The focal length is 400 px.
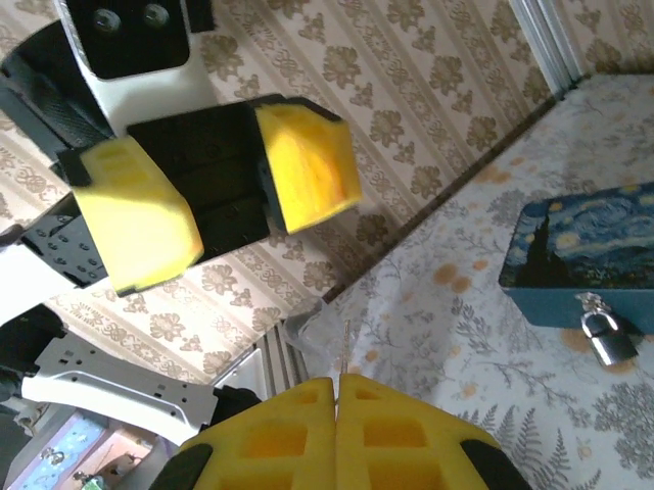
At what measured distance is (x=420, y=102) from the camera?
723 mm

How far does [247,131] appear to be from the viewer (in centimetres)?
18.8

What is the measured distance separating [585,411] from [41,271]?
18.29 inches

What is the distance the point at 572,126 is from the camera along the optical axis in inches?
24.97

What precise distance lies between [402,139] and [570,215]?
38.2 centimetres

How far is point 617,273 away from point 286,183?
325 millimetres

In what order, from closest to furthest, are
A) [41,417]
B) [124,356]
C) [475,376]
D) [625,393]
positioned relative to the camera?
1. [625,393]
2. [475,376]
3. [124,356]
4. [41,417]

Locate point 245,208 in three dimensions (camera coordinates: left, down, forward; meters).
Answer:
(0.041, -0.018, 0.195)

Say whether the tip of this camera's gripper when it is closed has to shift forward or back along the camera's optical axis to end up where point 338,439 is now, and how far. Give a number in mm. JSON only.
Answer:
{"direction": "back", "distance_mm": 29}

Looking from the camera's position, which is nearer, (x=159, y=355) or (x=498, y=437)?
(x=498, y=437)

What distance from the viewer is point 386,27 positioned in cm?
66.1

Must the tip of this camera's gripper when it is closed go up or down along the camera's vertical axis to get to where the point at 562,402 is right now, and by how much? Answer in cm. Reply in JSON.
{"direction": "down", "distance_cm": 11.4}

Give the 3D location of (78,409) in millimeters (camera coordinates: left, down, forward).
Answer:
(485, 318, 760)

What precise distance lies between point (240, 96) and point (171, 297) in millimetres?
388

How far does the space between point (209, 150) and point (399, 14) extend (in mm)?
609

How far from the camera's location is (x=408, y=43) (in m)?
0.68

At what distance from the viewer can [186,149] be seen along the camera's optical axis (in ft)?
0.58

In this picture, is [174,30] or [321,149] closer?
[321,149]

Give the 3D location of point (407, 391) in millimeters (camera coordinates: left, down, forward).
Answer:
(-97, 185, 500)

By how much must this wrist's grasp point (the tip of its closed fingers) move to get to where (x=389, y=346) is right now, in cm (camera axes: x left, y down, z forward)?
(-8.5, 11.1, 47.9)

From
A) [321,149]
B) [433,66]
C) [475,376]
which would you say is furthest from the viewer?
[433,66]

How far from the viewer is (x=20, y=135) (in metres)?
0.59

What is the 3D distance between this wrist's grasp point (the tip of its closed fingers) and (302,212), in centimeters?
8.9

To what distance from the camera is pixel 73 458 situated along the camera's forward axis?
75.2 centimetres

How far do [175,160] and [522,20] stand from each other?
2.491 ft

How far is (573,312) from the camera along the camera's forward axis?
38.9cm
